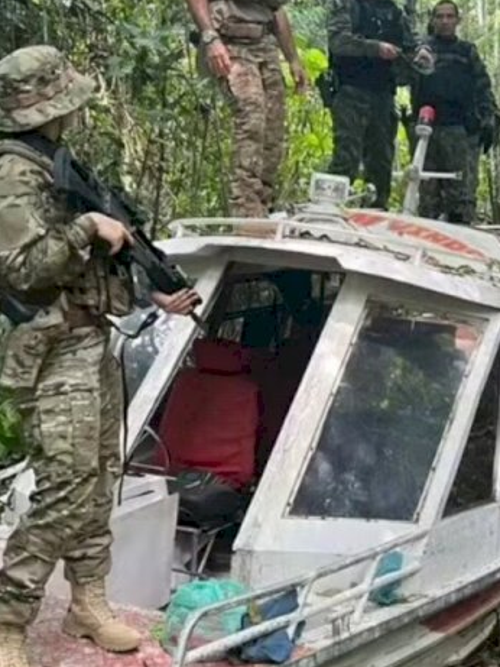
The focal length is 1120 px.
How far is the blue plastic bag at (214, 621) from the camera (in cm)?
379.1
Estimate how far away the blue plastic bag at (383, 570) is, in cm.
415.2
